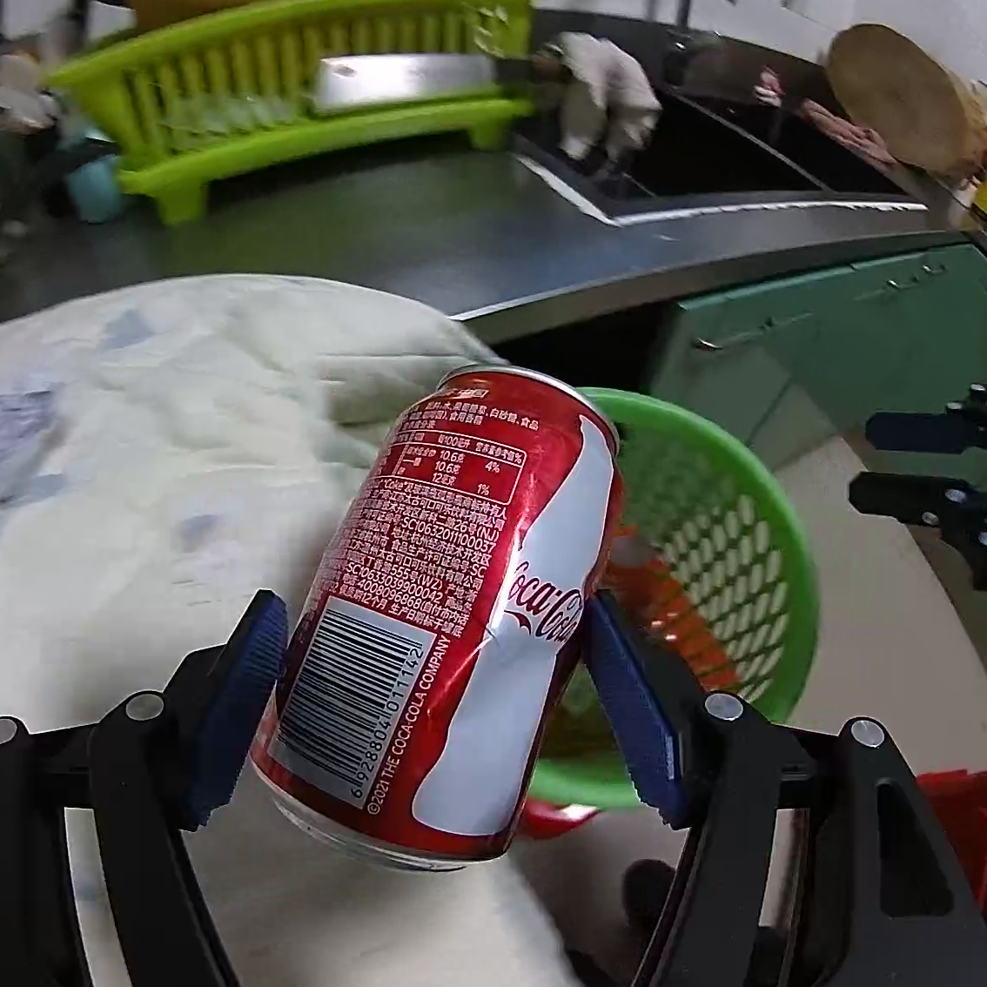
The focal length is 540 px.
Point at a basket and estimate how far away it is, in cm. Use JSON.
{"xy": [244, 69], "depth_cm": 30.7}
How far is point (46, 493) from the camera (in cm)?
23.1
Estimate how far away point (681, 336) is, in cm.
43.0
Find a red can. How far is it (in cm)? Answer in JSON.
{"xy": [432, 654], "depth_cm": 9.4}
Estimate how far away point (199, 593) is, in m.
0.204
